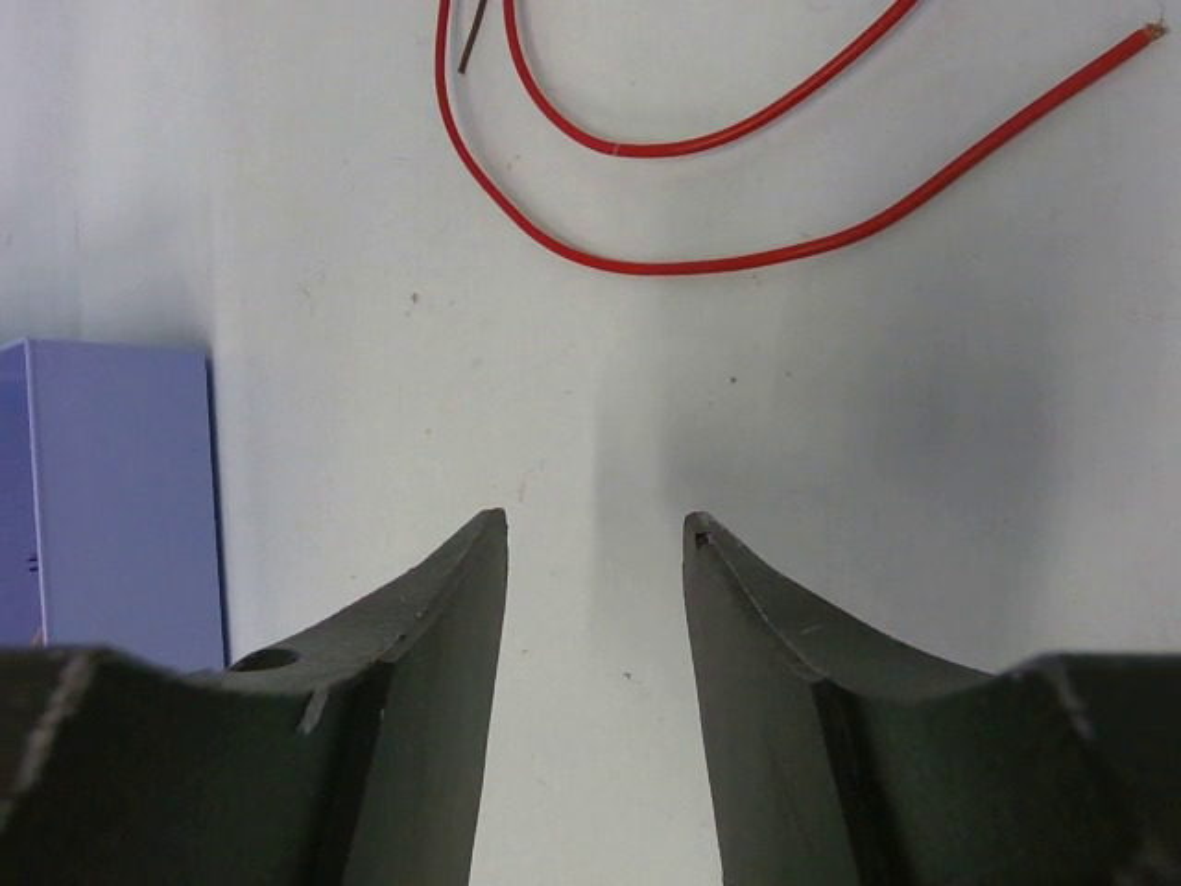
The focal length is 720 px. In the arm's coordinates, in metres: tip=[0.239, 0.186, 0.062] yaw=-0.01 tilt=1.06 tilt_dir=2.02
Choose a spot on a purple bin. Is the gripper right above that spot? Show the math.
Purple bin: at (107, 521)
Where the gripper would land: (708, 513)
Gap right in the image ≈ -0.264 m
Gap up in the image ≈ -0.012 m
Image right, in the arm's axes = (cos(yaw), sin(yaw)) = (cos(-0.01), sin(-0.01)) = (1.000, -0.010)
Image up, in the arm's axes = (-sin(yaw), cos(yaw)) = (0.010, 1.000)
Move = gap right × image right + gap up × image up = -0.264 × (1.000, -0.010) + (-0.012) × (0.010, 1.000) = (-0.264, -0.009) m
Goal = tip + move = (0.239, 0.186) + (-0.264, -0.009) = (-0.025, 0.177) m
Distance to move = √((-0.264)² + (-0.009)²) = 0.264 m
Lined up (within 0.02 m)? 0.264 ≥ 0.02, so no
